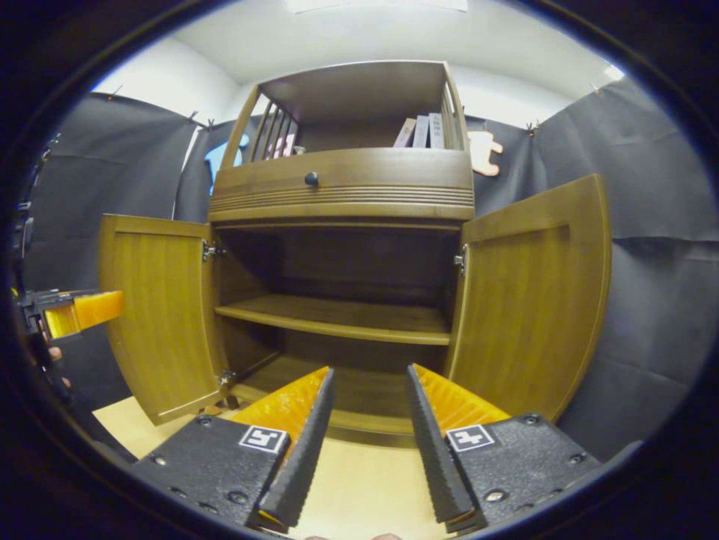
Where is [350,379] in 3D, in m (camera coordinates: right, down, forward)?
(-0.029, 0.399, 0.696)

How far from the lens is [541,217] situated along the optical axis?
0.517 feet

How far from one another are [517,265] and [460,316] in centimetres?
17.9

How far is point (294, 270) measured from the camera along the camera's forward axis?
725 millimetres

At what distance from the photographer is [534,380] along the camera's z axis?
14.2cm

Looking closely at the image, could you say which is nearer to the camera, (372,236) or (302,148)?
(372,236)

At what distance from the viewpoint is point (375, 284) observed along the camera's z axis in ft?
2.246

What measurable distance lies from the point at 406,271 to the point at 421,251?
0.256 ft

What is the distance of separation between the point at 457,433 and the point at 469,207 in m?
0.372

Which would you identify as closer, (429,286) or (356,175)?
(356,175)

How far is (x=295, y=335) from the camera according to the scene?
31.62 inches

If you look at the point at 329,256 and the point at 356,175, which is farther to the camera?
the point at 329,256

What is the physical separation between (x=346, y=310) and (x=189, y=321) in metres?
0.360

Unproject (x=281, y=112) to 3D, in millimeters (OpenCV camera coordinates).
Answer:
(-292, -666, 676)

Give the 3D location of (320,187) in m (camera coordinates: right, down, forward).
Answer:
(-0.071, -0.168, 0.403)

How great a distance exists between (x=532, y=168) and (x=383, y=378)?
4.229ft

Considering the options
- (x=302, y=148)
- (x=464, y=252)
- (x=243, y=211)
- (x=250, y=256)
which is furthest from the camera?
(x=302, y=148)

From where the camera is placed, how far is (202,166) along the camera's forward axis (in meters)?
0.848

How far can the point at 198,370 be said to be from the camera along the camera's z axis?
41.5 centimetres

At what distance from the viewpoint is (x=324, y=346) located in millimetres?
789

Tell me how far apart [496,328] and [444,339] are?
0.165m

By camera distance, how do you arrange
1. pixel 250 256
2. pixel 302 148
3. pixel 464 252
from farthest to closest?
pixel 302 148 > pixel 250 256 > pixel 464 252

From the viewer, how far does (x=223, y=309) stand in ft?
1.536
